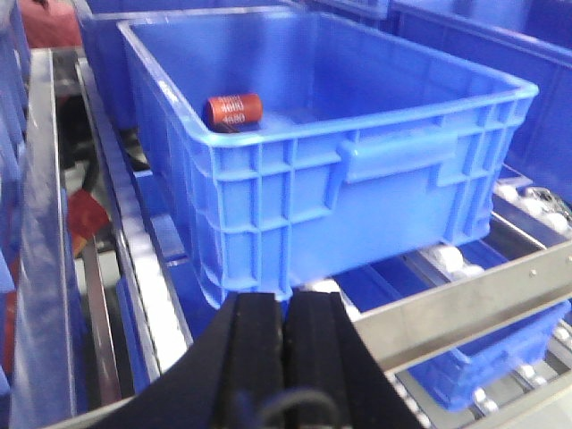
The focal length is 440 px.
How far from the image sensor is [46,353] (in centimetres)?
31.5

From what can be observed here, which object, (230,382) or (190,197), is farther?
(190,197)

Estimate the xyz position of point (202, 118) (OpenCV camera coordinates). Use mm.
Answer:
(-114, -120, 699)

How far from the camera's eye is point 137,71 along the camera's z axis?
0.53 meters

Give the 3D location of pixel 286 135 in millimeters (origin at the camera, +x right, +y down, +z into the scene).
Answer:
(8, -41, 303)

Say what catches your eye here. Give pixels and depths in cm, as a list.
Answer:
- orange cylindrical capacitor (233, 111): 67.2 cm
- blue bin (357, 171): 34.2 cm

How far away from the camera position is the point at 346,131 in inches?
13.01

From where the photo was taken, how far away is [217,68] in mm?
670

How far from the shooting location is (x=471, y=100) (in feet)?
1.24

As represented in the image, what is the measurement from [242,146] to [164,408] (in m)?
0.24

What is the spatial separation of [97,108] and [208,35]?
219 millimetres

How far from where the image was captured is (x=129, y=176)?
542 mm

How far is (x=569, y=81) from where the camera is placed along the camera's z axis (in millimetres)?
542

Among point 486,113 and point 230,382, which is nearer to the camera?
point 230,382

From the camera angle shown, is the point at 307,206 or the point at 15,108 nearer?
the point at 307,206

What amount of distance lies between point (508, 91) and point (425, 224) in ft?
0.49

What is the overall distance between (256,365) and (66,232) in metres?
0.45

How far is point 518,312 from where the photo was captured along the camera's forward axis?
470 mm
